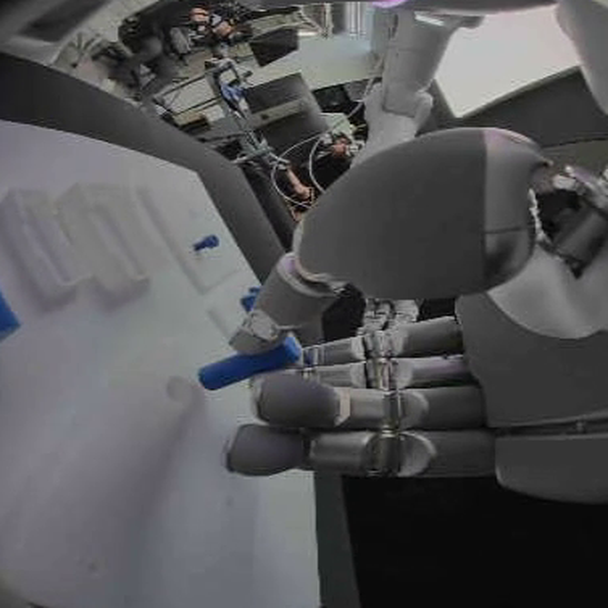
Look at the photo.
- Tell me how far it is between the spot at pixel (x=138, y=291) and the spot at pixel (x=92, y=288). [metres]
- 0.031 m
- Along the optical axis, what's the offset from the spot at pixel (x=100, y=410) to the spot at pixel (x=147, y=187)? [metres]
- 0.104 m
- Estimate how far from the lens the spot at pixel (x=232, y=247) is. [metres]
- 0.326 m
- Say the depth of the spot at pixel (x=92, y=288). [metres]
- 0.107 m
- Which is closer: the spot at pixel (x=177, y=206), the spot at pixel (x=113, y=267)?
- the spot at pixel (x=113, y=267)
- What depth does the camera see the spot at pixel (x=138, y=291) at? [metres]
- 0.137 m
